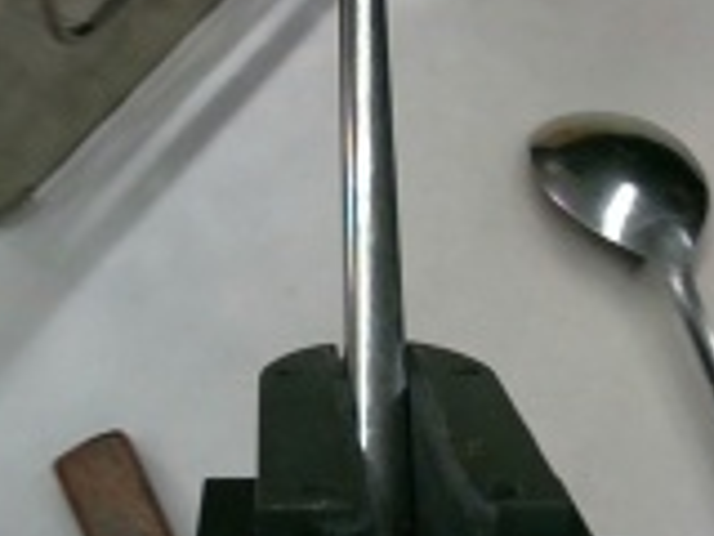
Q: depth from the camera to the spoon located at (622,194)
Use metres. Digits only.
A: 0.224
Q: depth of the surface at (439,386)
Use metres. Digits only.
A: 0.098
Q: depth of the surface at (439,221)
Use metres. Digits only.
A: 0.228
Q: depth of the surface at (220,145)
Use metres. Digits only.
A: 0.237
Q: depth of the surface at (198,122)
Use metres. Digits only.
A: 0.240
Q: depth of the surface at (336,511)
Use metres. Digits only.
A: 0.077
